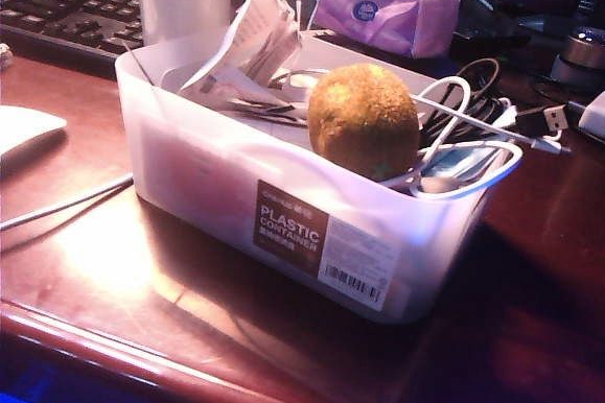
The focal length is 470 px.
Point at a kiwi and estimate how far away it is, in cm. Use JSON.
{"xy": [365, 121], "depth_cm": 23.5}
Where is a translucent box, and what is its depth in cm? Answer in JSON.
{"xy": [209, 182], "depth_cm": 27.1}
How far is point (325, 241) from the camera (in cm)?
24.7
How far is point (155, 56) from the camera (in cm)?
30.1
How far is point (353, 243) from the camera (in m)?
0.238
